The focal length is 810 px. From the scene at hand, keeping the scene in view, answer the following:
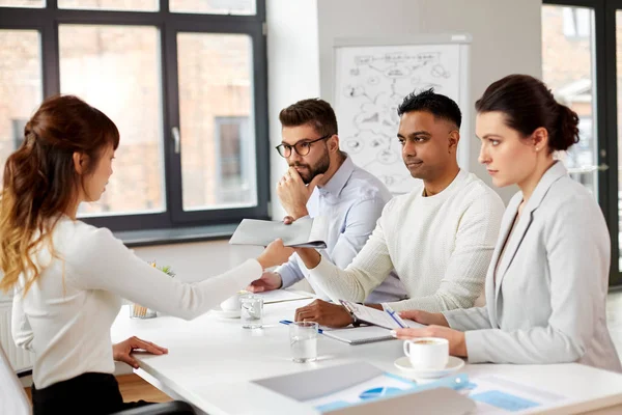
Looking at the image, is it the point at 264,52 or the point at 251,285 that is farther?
the point at 264,52

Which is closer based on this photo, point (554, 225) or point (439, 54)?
point (554, 225)

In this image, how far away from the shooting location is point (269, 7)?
5.07 metres

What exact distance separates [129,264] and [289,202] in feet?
3.00

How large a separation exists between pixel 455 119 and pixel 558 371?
1150mm

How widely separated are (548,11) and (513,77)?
4.49 meters

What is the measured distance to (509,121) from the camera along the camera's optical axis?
1896mm

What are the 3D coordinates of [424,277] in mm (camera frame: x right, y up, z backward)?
(363, -224, -2578)

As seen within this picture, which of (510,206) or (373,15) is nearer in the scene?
(510,206)

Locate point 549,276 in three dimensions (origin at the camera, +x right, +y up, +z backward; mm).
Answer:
(538, -155, -1812)

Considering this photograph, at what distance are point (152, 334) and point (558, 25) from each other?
190 inches

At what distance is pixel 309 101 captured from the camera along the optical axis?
322 cm

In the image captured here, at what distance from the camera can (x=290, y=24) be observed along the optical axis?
16.0 ft

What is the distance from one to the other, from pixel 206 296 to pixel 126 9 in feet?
10.7

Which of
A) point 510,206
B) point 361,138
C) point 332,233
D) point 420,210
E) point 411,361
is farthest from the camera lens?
point 361,138

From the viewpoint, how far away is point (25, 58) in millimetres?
4574

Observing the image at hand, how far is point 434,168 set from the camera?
2.59 m

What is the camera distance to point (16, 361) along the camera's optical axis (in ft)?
12.8

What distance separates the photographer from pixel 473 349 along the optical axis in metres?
1.76

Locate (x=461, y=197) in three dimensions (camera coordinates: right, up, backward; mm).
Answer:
(471, 31, -2516)

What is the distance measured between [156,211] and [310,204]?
1.81 m

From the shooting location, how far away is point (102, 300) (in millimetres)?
1823

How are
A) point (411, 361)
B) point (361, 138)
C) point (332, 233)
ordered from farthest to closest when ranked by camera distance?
point (361, 138), point (332, 233), point (411, 361)
